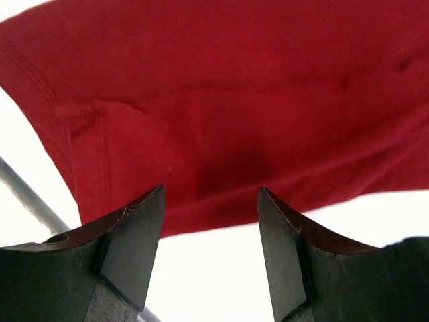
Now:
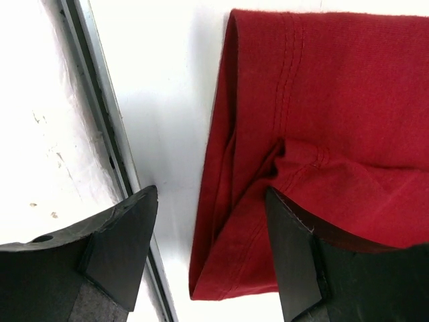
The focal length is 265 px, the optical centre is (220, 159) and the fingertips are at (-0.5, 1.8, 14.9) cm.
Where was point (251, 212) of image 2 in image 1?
[84, 161]
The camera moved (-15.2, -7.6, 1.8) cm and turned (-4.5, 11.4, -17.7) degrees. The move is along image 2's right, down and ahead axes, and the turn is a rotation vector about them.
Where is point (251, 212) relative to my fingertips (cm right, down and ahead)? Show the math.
In image 1: (84, 161)
Lens distortion: small
Without the rotation = (84, 161) rotated by (4.5, -11.4, 17.7) degrees = (18, 83)
Shift in x = 18 − 251 = -233 px
Pixels from centre = 18 − 220 = -202 px
Depth = (focal length × move right − pixels from centre × move ahead) / shift = (265 × (-15.2) − (-202) × 1.8) / (-233) = (-4028 − (-363.6)) / (-233) = -3664.4 / (-233) = 15.7 cm
Right of the camera = (x − centre x) × depth / focal length = (251 − 220) × 15.7 / 265 = 1.8 cm
Down from the camera = (y − centre y) × depth / focal length = (212 − 159) × 15.7 / 265 = 3.1 cm
From the fingertips = (right, down, depth) − fingertips = (1.8, 3.1, 15.7) − (-0.5, 1.8, 14.9) = (2.3, 1.3, 0.8) cm
Between the fingers? maybe
